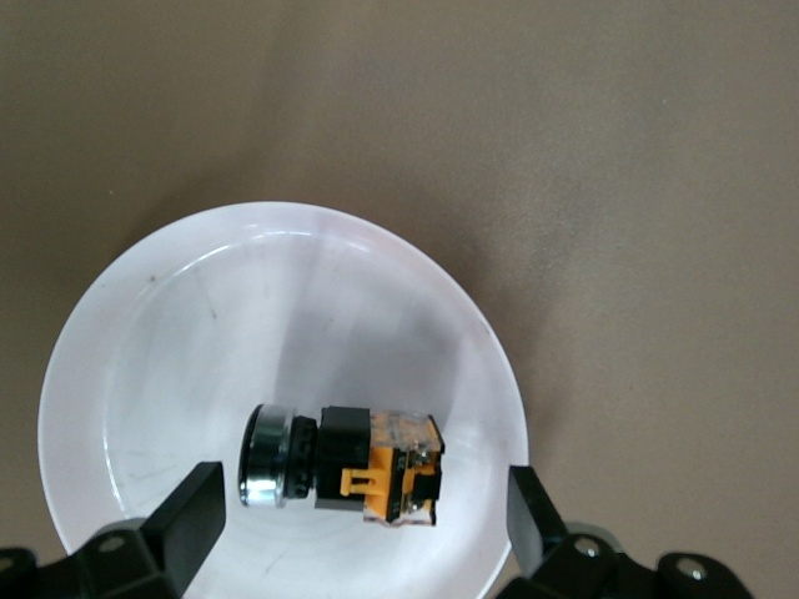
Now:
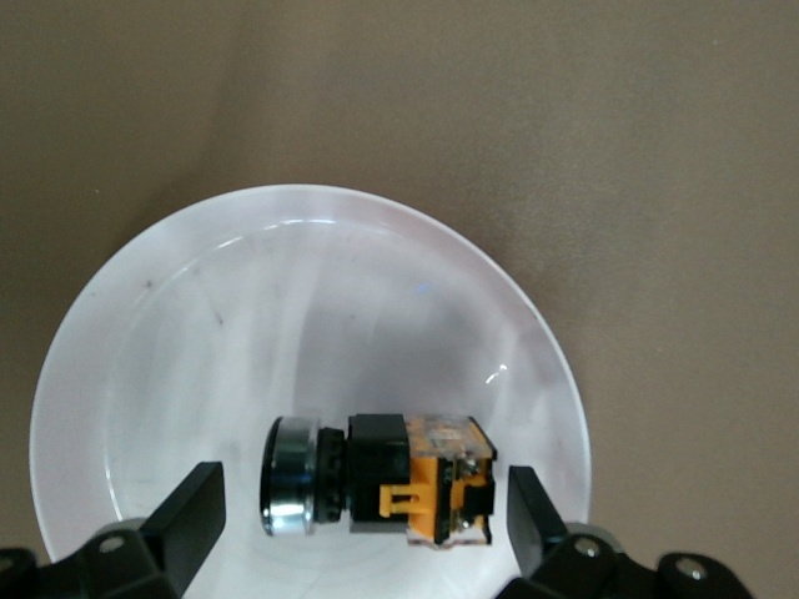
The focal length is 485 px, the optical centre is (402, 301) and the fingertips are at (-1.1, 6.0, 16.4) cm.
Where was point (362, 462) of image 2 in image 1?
[328, 448]
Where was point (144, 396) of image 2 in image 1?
[142, 378]
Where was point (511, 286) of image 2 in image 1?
[469, 304]
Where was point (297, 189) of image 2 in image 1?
[289, 206]
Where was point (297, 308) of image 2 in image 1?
[284, 309]
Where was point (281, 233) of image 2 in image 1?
[273, 242]
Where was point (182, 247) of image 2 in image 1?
[185, 249]
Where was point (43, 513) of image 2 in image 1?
[48, 482]
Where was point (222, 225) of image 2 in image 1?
[221, 231]
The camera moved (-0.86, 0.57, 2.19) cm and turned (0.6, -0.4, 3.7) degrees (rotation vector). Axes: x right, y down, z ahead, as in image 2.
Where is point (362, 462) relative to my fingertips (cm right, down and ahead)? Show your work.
In image 1: (328, 448)
Lens distortion: small
Without the rotation = (328, 448) rotated by (-0.6, 0.4, -3.7) degrees = (341, 458)
Disparity in x = 341 - 362 = -21 px
Pixels from centre = 341 - 402 = -61 px
Depth = (focal length * move right - pixels from centre * move ahead) / disparity = (485 * (-0.86) - (-61) * 2.19) / (-21) = (-417.1 - (-133.59)) / (-21) = -283.51 / (-21) = 13.5 cm
Right of the camera = (x - centre x) * depth / focal length = (362 - 402) * 13.5 / 485 = -1.1 cm
Down from the camera = (y - centre y) * depth / focal length = (462 - 301) * 13.5 / 485 = 4.5 cm
Offset = (right, down, depth) - fingertips = (-1.1, 4.5, 13.5) - (-1.1, 6.0, 16.4) = (0.0, -1.5, -2.9) cm
Between the fingers? maybe
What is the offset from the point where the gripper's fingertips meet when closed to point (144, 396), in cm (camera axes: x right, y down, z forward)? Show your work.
In image 1: (142, 378)
Lens distortion: small
Without the rotation = (142, 378) rotated by (-0.6, 0.4, -3.7) degrees = (152, 399)
Disparity in x = 152 - 144 = 8 px, too small to triangulate
Estimated depth: about 17.6 cm
Right of the camera = (x - centre x) * depth / focal length = (144 - 402) * 17.6 / 485 = -9.4 cm
Down from the camera = (y - centre y) * depth / focal length = (396 - 301) * 17.6 / 485 = 3.4 cm
Offset = (right, down, depth) - fingertips = (-9.4, 3.4, 17.6) - (-1.1, 6.0, 16.4) = (-8.3, -2.6, 1.2) cm
Between the fingers? no
